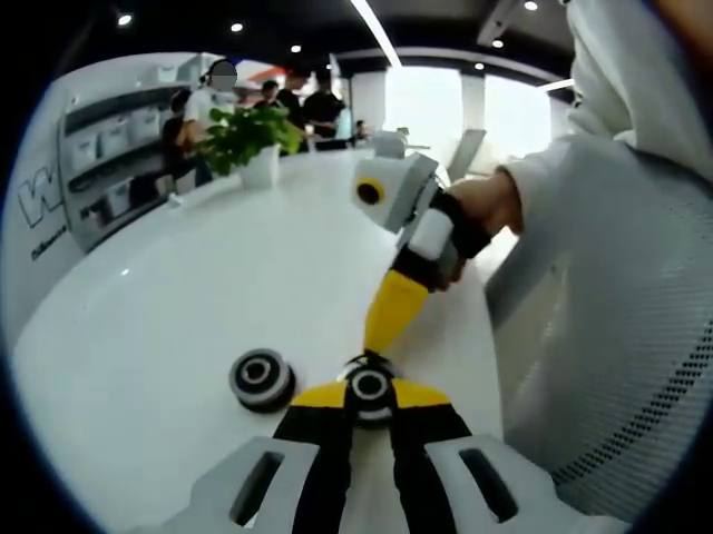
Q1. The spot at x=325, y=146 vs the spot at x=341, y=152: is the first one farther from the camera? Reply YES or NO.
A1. YES

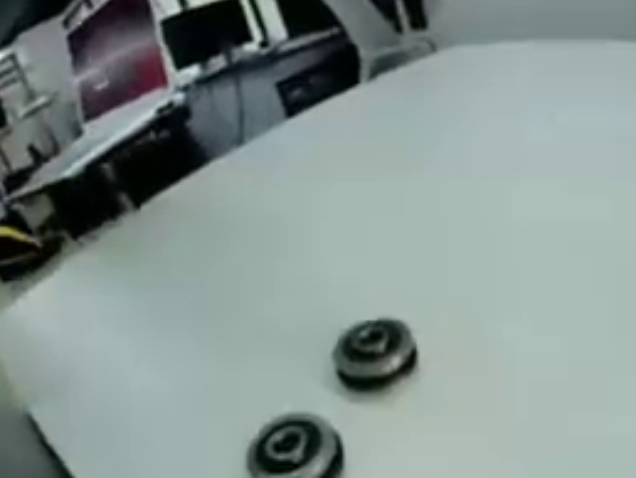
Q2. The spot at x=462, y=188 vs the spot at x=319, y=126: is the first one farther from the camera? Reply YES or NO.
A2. NO

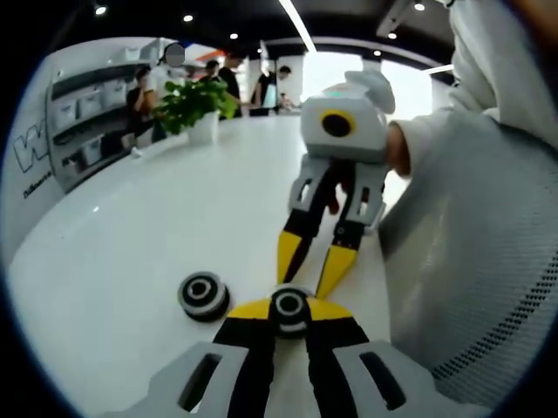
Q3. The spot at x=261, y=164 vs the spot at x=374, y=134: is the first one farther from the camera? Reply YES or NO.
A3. YES

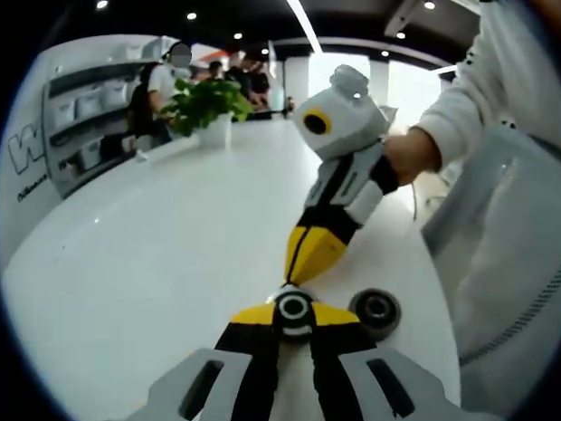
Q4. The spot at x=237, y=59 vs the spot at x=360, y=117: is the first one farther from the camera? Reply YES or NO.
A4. YES

